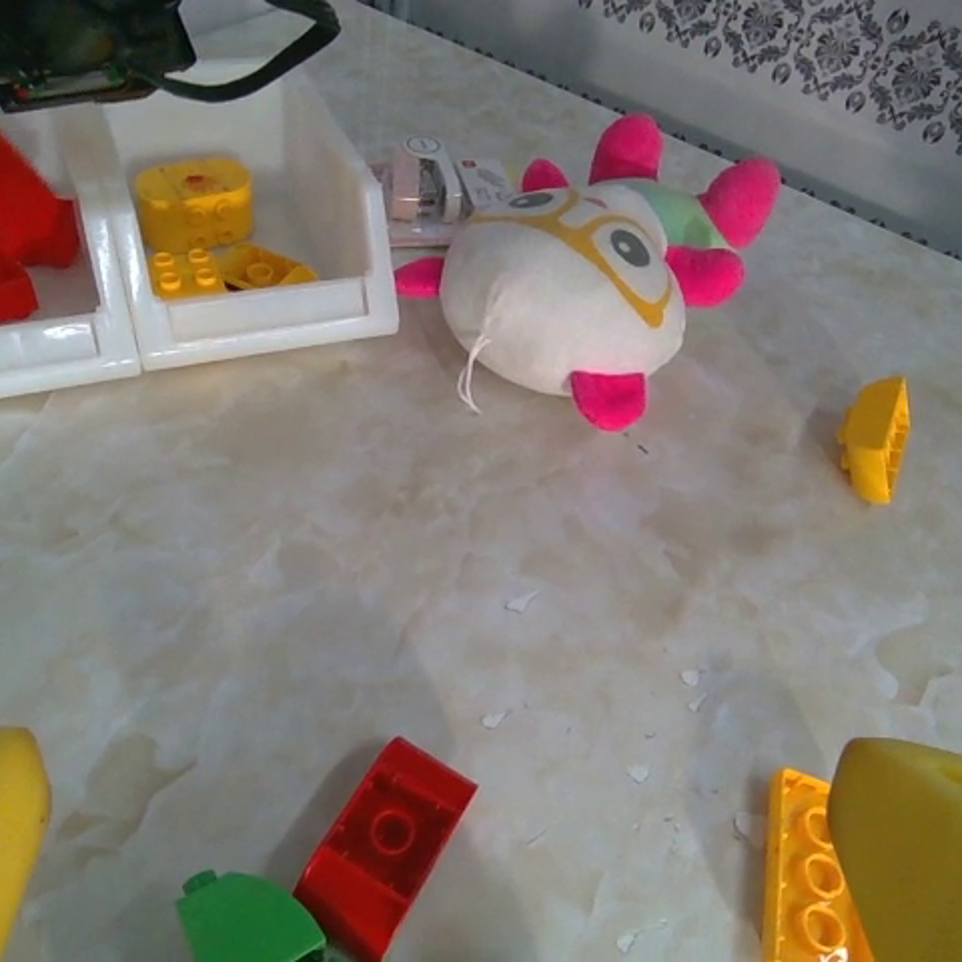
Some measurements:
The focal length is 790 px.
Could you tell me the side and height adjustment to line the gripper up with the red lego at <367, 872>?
2.0 cm to the left, 13.1 cm down.

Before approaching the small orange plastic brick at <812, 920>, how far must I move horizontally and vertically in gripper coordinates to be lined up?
11.8 cm to the right, 15.8 cm down.

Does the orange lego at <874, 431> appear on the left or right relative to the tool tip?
Right.

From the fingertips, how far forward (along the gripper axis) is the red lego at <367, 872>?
8.8 cm.

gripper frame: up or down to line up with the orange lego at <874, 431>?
Down.

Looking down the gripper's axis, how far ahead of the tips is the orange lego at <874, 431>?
27.1 cm.

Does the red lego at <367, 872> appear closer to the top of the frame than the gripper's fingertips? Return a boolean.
False.

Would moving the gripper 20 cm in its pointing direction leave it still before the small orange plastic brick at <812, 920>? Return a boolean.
False

